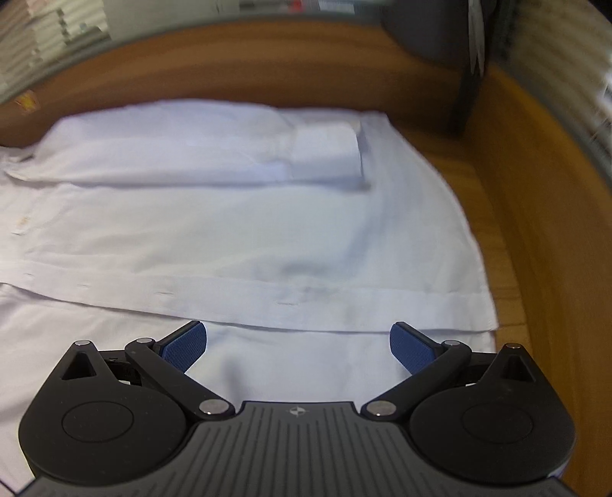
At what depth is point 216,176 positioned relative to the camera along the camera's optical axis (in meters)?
0.239

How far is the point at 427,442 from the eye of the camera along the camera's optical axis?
0.044 metres

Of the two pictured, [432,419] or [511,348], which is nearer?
[432,419]

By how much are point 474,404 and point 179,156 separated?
291mm

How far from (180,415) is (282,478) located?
27 mm

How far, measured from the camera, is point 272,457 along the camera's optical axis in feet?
0.139

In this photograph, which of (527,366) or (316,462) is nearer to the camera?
(316,462)

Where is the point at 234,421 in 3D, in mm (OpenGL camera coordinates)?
(-15, -33, -52)

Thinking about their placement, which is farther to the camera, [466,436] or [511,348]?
[511,348]

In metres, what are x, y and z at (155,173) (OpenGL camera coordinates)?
(-0.146, 0.084, -0.239)

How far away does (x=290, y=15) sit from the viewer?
25.5cm

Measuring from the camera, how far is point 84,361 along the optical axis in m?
0.068

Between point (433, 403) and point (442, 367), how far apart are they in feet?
0.067

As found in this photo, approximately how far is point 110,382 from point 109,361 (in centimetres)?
2.1

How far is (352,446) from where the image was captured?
1.79 inches

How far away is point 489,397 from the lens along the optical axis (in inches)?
2.11

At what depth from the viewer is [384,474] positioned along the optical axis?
0.124 feet

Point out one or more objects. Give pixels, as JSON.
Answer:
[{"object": "hem", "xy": [474, 244]}, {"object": "placket", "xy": [267, 302]}]
